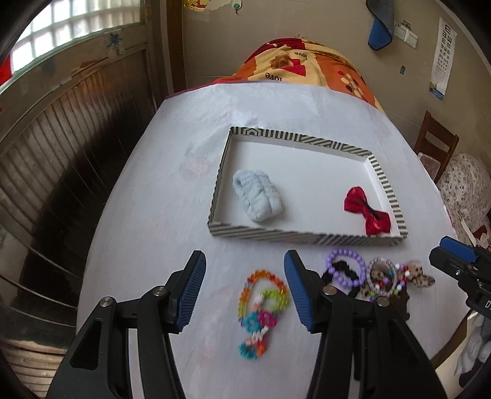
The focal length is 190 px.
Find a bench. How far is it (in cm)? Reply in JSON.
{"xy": [147, 245], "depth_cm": 24.0}
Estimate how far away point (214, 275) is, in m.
0.226
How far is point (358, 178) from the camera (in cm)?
35.2
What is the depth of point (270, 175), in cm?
33.3
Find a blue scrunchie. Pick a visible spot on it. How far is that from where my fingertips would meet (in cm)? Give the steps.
Where the fingertips would meet: at (245, 255), depth: about 13.1 cm
Blue scrunchie: at (258, 199), depth: about 25.8 cm
Ahead = object depth - fingertip depth = 25.8 - 13.1 = 12.7 cm
Right of the fingertips: about 1.8 cm
Down from the fingertips: about -4.3 cm
Distance = sqrt(ahead^2 + right^2 + down^2) = sqrt(12.7^2 + 1.8^2 + (-4.3)^2) = 13.5 cm
